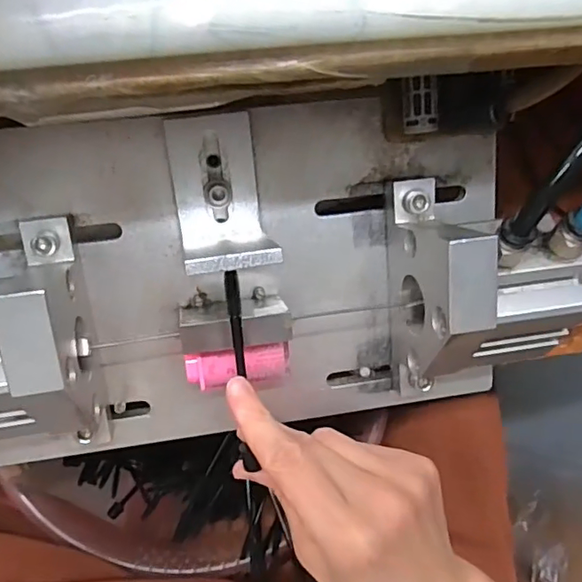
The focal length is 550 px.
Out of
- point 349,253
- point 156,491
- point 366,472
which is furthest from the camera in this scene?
point 156,491

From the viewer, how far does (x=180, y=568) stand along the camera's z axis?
1.467 ft

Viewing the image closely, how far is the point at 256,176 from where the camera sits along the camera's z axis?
0.834 ft

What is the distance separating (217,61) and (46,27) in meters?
0.049

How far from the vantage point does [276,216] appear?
0.261m

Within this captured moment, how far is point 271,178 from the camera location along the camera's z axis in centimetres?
25.8

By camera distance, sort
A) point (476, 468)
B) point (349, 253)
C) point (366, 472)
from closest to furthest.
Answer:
1. point (366, 472)
2. point (349, 253)
3. point (476, 468)

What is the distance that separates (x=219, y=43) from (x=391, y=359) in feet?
0.603

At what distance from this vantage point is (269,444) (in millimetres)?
224

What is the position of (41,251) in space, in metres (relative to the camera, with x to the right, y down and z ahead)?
(-0.106, -0.017, 0.228)

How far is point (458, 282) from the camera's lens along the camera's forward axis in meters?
0.214

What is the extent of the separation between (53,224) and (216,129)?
0.082 m

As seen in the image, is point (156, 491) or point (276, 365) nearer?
point (276, 365)

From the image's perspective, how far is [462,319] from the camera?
0.715 feet

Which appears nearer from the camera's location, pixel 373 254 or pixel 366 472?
pixel 366 472

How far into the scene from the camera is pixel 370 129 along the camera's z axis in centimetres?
26.1

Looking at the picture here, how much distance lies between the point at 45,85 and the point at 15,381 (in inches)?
3.96

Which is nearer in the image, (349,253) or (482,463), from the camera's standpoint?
(349,253)

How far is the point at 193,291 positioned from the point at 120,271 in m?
0.036

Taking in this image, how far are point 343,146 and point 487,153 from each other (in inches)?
2.87

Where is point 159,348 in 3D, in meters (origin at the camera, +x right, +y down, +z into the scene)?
(-0.066, 0.028, 0.268)

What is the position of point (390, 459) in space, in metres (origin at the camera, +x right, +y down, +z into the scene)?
(0.042, 0.072, 0.235)

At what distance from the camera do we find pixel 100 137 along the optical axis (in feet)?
0.788
